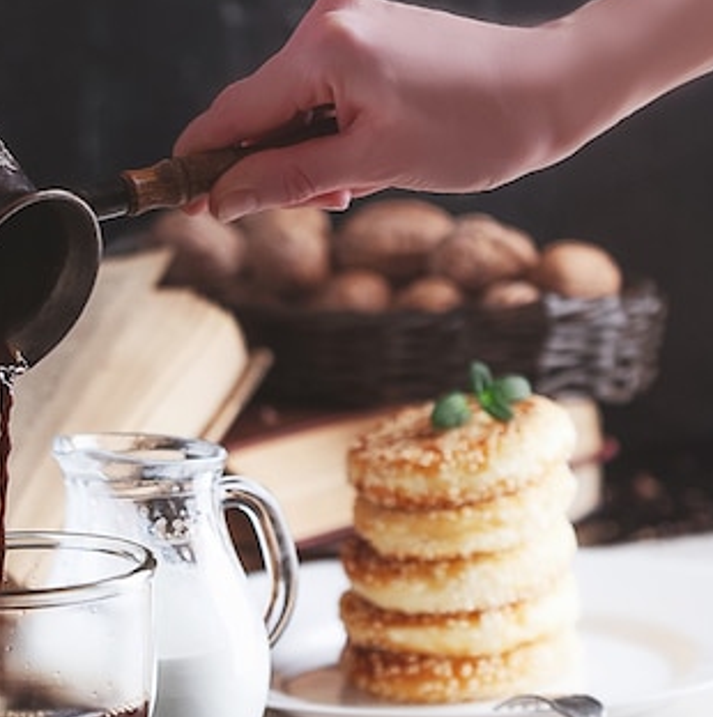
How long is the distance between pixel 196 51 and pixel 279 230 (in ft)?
2.34

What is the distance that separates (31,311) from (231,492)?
1.17 ft

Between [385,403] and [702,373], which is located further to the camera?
[702,373]

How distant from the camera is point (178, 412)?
7.11ft

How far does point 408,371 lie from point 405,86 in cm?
100

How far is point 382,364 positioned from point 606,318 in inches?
11.0

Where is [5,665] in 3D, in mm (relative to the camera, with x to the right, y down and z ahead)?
(-224, 196, 1347)

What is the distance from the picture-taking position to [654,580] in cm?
209

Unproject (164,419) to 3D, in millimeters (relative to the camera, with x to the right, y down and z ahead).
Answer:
(-194, 62, 2142)

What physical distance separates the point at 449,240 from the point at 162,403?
2.05 feet

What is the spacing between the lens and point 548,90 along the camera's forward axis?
1.52 metres

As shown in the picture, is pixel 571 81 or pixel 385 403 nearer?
pixel 571 81

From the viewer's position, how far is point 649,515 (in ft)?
8.66

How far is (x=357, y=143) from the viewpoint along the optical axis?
4.97 ft

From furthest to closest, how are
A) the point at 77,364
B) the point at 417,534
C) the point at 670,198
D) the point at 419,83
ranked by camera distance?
the point at 670,198, the point at 77,364, the point at 417,534, the point at 419,83

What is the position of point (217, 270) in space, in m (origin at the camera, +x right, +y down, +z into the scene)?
(-0.18, -0.12, 2.77)

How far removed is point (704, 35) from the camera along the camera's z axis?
4.97ft

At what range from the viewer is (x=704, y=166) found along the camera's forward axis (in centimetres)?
341

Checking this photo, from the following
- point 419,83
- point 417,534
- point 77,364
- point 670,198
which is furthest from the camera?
point 670,198

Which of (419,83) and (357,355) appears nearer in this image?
(419,83)

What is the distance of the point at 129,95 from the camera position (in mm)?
3310

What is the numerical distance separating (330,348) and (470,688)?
2.53 feet

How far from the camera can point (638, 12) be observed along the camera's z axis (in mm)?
1520
